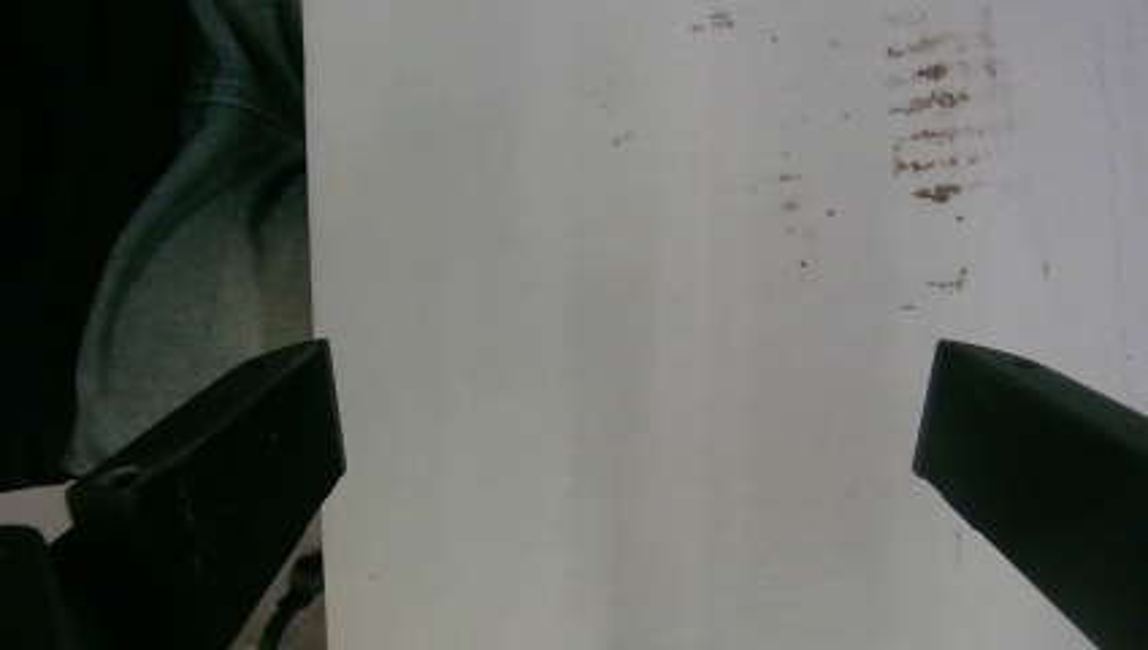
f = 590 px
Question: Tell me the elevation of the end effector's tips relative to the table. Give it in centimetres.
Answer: I'd estimate 10.9 cm.

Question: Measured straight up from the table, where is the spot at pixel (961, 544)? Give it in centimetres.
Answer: Its height is 0.0 cm.

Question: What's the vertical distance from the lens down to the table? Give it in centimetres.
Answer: The camera is at 22.1 cm.

